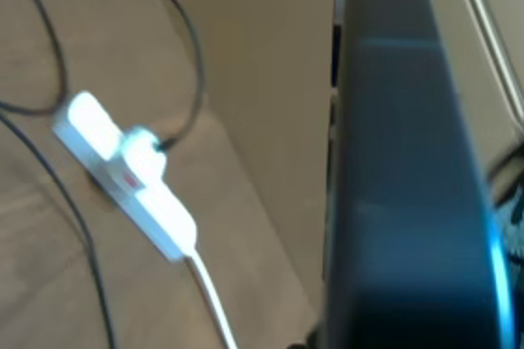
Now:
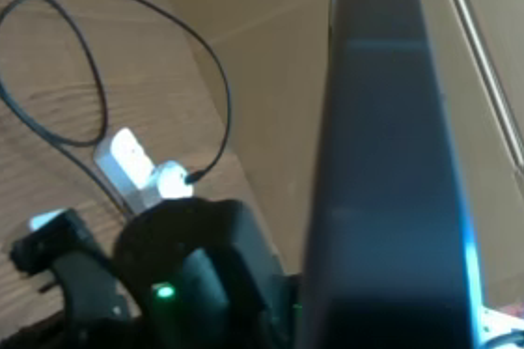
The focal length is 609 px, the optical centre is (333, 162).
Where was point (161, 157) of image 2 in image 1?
[129, 123]
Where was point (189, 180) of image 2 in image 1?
[161, 147]
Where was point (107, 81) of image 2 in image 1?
[65, 41]
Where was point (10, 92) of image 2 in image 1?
out of view
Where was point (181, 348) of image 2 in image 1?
moved
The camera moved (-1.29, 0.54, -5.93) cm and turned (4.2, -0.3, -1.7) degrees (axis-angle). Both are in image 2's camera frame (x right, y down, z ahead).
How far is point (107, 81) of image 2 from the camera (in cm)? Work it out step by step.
Same point in image 1: (65, 41)
Lens distortion: small
Without the rotation = (65, 41) rotated by (-4.2, 0.3, 1.7) degrees = (75, 79)
Disparity in x = 75 - 107 = -32 px
Pixels from centre = 75 - 333 = -258 px
Depth = (focal length · move right - pixels from centre · move ahead) / disparity = (609 · (-1.29) - (-258) · (-5.93)) / (-32) = (-785.61 - 1529.94) / (-32) = -2315.55 / (-32) = 72.4 cm
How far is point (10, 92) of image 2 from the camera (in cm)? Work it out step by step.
Same point in image 1: out of view, so can't triangulate
Estimated depth ≈ 55.1 cm
